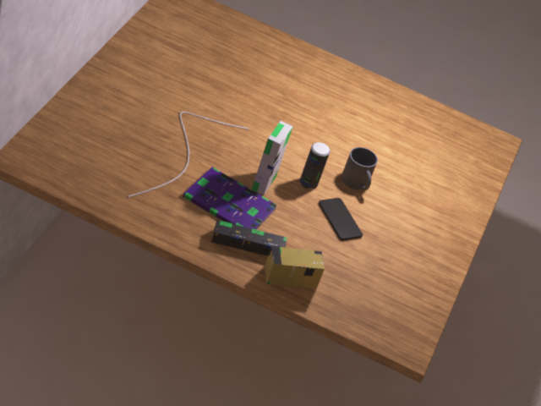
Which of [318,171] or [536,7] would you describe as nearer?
[318,171]

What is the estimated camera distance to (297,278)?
10.024 feet

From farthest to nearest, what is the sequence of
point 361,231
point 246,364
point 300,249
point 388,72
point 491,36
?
point 491,36, point 388,72, point 246,364, point 361,231, point 300,249

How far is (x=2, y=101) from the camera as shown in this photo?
9.961 feet

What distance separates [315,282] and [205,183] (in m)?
0.42

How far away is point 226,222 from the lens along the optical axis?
317.7 cm

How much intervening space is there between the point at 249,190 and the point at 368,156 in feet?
1.21

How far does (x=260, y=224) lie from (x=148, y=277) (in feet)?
2.38

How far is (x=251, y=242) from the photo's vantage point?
3.10 metres

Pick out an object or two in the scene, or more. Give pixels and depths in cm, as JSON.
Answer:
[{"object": "can", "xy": [314, 166], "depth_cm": 329.0}, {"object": "mug", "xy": [359, 168], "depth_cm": 334.7}]

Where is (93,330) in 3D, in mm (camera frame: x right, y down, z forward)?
(-526, 378, 3613)

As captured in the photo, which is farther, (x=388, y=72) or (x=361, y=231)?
(x=388, y=72)

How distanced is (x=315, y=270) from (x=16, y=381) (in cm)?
96.9

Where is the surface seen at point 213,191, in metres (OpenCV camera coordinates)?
(-0.152, -0.030, 3.235)

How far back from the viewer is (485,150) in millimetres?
3668

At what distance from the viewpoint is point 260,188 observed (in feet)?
10.76

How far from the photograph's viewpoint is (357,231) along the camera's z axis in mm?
3267

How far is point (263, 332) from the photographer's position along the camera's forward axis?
148.24 inches
